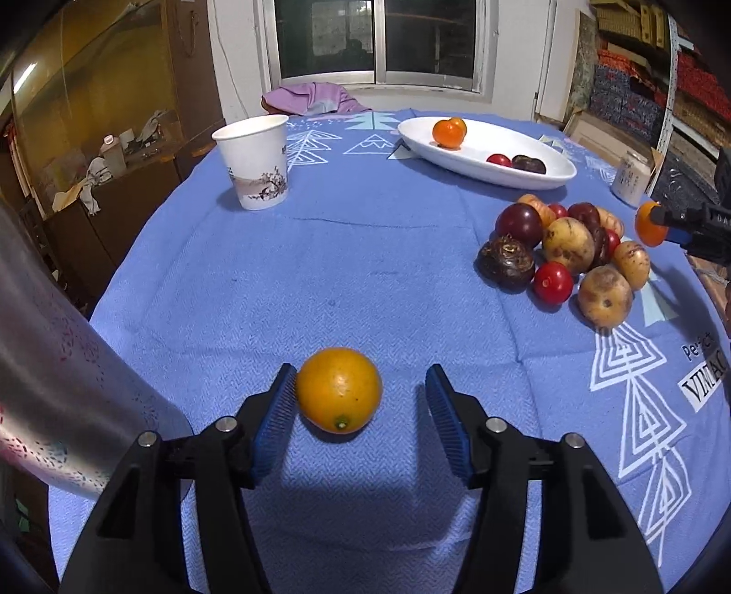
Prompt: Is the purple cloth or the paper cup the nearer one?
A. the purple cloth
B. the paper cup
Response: B.

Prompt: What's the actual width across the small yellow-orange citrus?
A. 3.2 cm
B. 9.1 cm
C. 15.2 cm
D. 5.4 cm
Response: A.

